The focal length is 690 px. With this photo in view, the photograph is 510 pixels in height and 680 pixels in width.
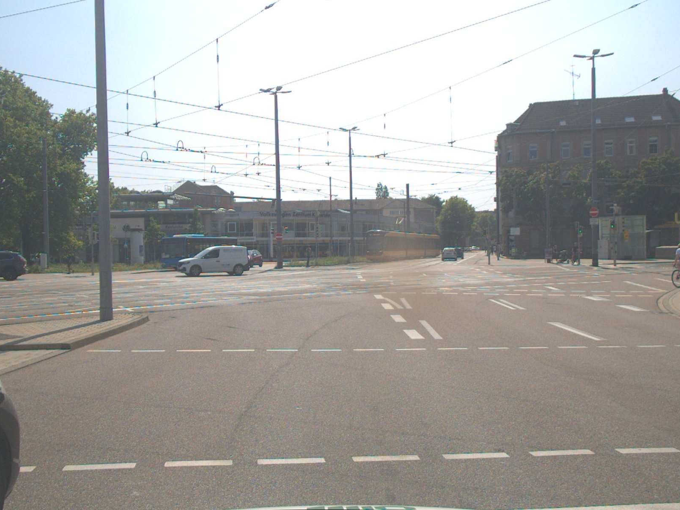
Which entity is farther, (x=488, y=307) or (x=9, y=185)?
(x=9, y=185)

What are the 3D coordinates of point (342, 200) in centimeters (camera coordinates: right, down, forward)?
(24, -508, 6742)

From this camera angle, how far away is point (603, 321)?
606 inches

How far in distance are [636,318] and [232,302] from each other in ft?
35.1

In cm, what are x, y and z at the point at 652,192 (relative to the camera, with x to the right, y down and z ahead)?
(3471, -661, 7693)

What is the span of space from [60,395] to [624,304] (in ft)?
54.7

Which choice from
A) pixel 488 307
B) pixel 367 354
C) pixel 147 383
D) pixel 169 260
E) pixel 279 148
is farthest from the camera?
pixel 169 260

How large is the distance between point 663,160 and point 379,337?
73.8 metres

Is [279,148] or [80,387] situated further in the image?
[279,148]

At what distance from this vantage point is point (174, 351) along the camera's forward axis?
10.6m

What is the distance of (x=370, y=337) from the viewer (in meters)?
12.7

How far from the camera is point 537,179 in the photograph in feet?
261

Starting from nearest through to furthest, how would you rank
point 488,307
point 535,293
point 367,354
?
point 367,354 < point 488,307 < point 535,293

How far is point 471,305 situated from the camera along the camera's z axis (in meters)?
19.3

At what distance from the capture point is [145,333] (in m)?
12.9

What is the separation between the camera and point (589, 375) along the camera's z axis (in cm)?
889

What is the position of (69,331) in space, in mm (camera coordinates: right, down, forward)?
(-4760, 1287, 12007)

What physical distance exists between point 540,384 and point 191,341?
20.3 ft

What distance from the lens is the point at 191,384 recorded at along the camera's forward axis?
25.7ft

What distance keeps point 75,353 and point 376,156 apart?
905 inches

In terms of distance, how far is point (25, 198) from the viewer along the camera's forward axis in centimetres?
6802

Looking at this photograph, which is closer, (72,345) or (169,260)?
(72,345)

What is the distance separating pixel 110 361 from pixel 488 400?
5.38 metres
